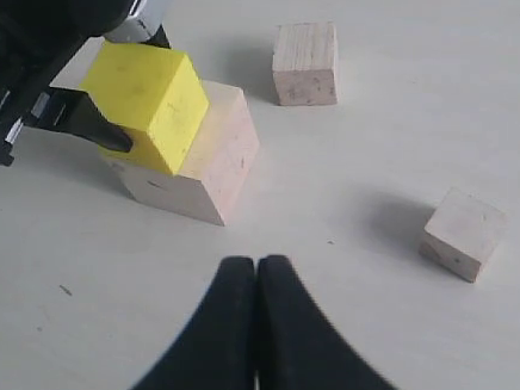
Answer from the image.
> Tell me whether the yellow cube near <146, 88> is left or right of the end effector.
left
> How far should the hand move laterally to line up with the smallest cube near <304, 63>, in centimeters? Digits only. Use signs: + is right.
+4.7
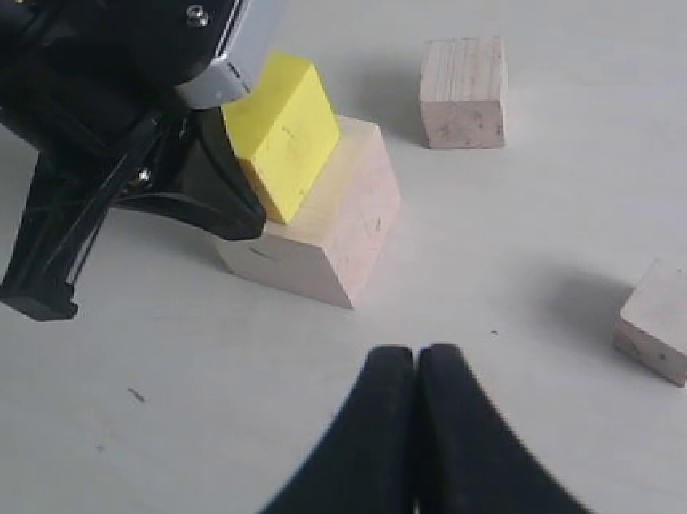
> Tell me whether the smallest cube near <673, 316> is left or right of the end effector.
right
> How far should the hand move laterally to line up with the yellow cube near <282, 128>, in centimeters? Digits only. Use signs: + is right.
-5.6
